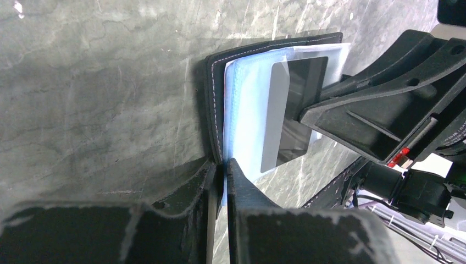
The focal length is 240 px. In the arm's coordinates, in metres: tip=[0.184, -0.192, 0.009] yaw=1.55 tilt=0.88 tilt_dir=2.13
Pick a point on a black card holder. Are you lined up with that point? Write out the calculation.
Black card holder: pixel (217, 60)
Where the gripper would land if it went straight down: (215, 157)
Error right in the image: about -0.007 m
Error up in the image: about 0.062 m
Image right, in the arm's axes = (cos(yaw), sin(yaw)) = (cos(1.55), sin(1.55)) = (0.021, 1.000)
Image up, in the arm's axes = (-sin(yaw), cos(yaw)) = (-1.000, 0.021)
Move = error right * image right + error up * image up = -0.007 * (0.021, 1.000) + 0.062 * (-1.000, 0.021) = (-0.062, -0.006) m
Goal = tip + move = (0.184, -0.192) + (-0.062, -0.006) = (0.122, -0.198) m
Length of the move = sqrt((-0.062)^2 + (-0.006)^2) = 0.062 m
Lined up (within 0.02 m)? 0.062 >= 0.02, so no
